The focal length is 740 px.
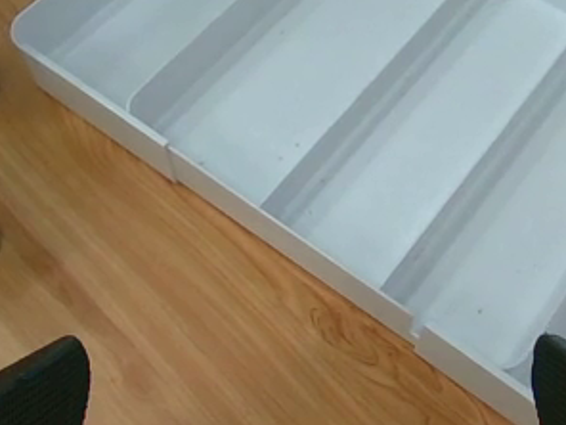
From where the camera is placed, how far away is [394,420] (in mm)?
385

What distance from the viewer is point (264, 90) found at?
1.579 feet

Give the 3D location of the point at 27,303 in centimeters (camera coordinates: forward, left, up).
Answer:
(42.2, 14.4, -5.2)

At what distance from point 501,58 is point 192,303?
0.849 ft

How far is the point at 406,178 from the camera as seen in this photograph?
44.9 cm

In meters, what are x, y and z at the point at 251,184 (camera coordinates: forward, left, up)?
(0.449, 0.018, 0.016)

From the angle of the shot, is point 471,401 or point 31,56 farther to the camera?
point 31,56

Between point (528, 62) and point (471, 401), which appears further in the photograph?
point (528, 62)

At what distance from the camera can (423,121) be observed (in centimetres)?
46.8

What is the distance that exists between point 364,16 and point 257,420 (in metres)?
0.28

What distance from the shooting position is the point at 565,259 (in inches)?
16.61

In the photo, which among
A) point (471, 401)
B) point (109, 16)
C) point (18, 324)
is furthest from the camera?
point (109, 16)

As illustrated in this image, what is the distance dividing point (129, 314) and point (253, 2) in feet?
0.71

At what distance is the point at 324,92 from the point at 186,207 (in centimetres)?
11.6

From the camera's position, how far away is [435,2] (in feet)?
1.69

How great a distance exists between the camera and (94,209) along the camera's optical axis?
449 millimetres

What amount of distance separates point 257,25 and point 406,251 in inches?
7.77

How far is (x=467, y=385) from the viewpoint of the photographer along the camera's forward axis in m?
0.38

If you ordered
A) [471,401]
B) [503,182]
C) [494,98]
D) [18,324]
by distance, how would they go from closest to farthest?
1. [471,401]
2. [18,324]
3. [503,182]
4. [494,98]

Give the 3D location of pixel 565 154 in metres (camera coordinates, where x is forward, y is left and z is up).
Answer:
(0.455, -0.175, 0.036)

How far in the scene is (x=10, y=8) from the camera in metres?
0.53

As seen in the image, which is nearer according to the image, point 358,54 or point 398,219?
point 398,219

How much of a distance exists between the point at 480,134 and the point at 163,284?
21.5cm
